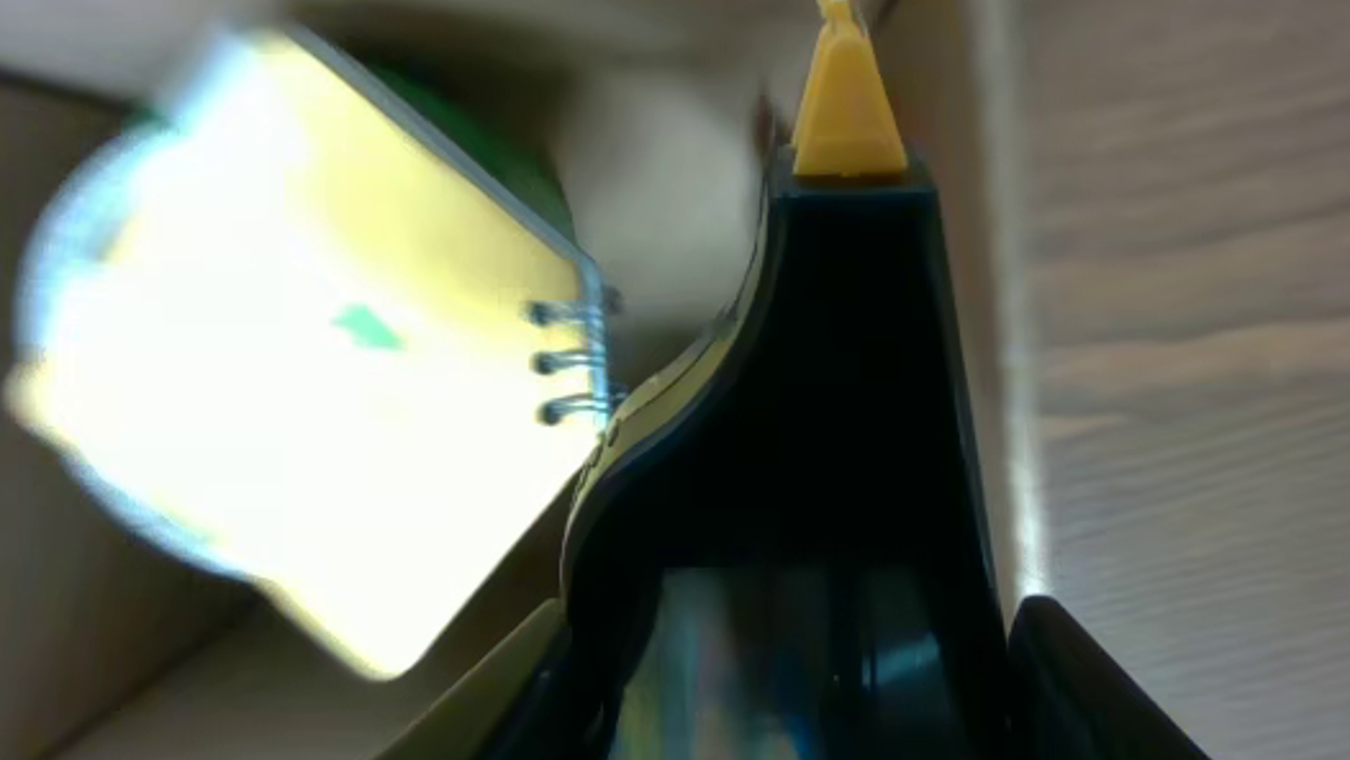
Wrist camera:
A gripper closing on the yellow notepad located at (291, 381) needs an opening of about 7.9 cm.
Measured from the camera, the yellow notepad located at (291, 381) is 13.3 cm away.
